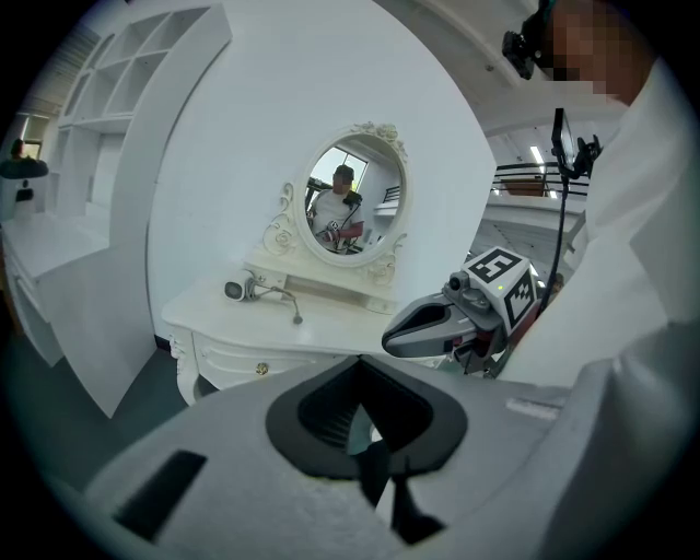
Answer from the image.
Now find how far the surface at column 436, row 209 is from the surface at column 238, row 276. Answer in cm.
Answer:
100.1
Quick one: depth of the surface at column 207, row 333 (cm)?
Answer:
30.3
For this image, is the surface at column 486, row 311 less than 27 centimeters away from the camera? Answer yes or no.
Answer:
Yes.
